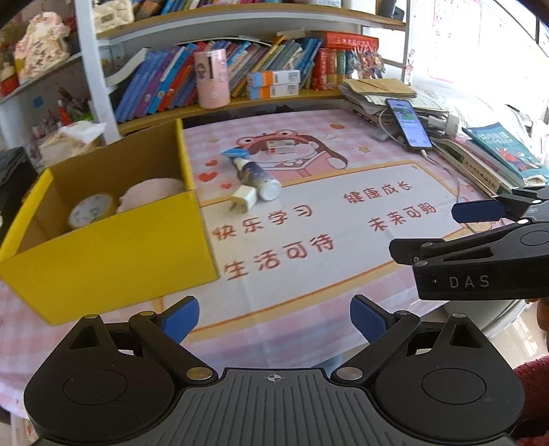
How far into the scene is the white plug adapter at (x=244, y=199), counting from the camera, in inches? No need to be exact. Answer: 13 inches or so.
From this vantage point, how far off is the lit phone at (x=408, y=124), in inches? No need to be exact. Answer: About 20 inches.
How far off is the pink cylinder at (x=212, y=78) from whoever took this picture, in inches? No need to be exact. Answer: Close to 21 inches.
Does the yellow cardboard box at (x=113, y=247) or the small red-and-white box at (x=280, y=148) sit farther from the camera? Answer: the small red-and-white box
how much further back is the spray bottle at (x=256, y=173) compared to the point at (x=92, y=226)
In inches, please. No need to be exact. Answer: 8 inches behind.
